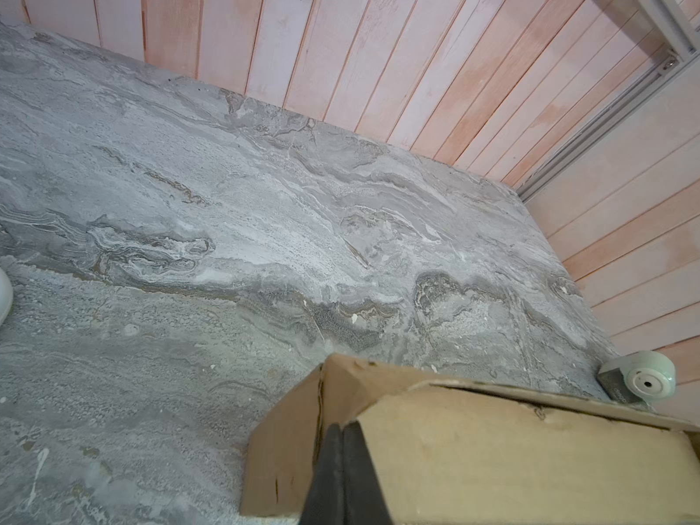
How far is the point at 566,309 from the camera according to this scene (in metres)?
0.608

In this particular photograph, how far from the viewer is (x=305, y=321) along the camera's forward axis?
0.315 m

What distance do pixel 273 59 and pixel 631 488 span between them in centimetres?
57.5

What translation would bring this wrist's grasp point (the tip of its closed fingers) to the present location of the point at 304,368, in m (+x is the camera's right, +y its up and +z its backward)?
(-0.042, -0.045, -0.194)

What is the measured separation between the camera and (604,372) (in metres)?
0.515

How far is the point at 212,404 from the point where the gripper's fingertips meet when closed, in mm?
188

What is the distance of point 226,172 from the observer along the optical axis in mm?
375

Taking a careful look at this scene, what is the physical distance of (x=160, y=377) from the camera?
229mm

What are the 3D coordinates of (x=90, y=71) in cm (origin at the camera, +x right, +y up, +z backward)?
(-31.9, 21.9, -35.9)

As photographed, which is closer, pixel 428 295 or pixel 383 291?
pixel 383 291

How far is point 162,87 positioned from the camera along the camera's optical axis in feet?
1.319

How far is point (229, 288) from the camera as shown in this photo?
0.295 m

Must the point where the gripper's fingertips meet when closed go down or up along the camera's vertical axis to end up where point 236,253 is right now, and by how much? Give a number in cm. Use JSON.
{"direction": "up", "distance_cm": 6.2}

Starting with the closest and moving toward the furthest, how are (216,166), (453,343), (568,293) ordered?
1. (216,166)
2. (453,343)
3. (568,293)

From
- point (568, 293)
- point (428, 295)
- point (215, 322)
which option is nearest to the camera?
point (215, 322)

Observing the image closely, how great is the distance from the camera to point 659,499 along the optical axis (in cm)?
16.3

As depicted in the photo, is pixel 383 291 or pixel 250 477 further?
pixel 383 291

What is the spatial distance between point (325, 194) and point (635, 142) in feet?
2.384

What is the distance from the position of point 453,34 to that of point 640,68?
467 millimetres

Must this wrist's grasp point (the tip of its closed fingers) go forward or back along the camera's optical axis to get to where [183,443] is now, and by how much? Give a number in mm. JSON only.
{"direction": "forward", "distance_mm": 121}

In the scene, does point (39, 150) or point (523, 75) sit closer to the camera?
point (39, 150)

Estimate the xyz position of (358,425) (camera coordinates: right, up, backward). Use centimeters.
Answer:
(0.3, -4.7, -8.9)

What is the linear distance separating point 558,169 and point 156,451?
964 mm

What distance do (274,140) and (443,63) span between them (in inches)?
13.18

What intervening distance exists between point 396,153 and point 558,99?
38.3 cm

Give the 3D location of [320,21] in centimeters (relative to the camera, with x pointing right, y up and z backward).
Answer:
(-4.4, 33.2, -44.3)

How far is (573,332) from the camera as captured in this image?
1.872ft
